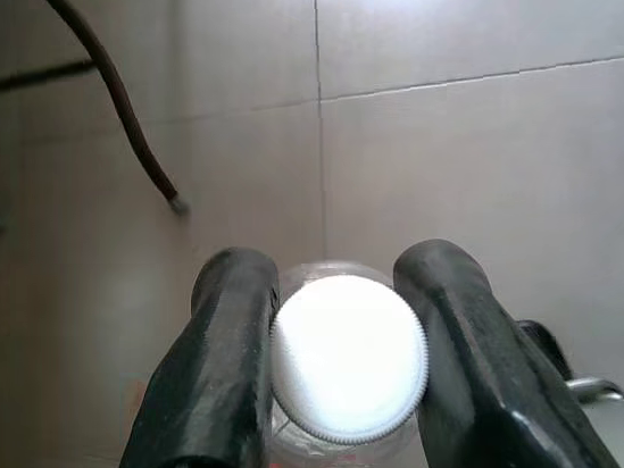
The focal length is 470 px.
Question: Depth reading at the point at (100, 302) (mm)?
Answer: 834

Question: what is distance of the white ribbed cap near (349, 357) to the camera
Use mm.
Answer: 76

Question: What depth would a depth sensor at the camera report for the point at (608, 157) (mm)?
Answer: 565

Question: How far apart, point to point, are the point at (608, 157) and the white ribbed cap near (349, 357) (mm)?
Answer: 615

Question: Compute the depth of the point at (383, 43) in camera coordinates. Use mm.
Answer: 648

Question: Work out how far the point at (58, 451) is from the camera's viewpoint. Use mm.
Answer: 851

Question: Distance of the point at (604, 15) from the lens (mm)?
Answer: 569

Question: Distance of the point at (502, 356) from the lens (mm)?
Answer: 62

